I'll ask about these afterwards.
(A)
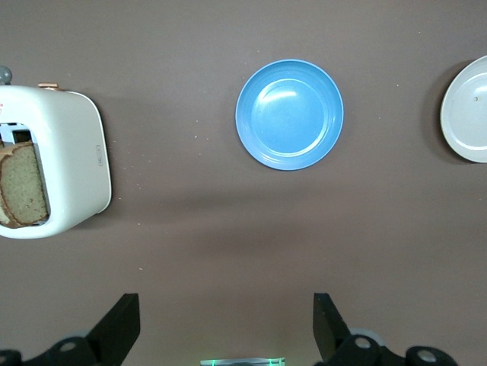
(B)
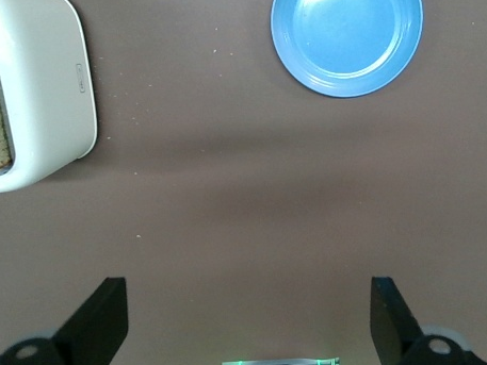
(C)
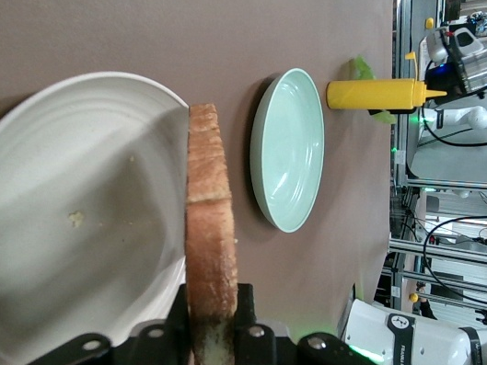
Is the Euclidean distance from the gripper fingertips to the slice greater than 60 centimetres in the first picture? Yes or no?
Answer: No
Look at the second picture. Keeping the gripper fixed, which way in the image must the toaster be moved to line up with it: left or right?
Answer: right
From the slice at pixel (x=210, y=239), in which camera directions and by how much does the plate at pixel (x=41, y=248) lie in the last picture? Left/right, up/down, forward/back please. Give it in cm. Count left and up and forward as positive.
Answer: [9.5, -1.8, 6.3]
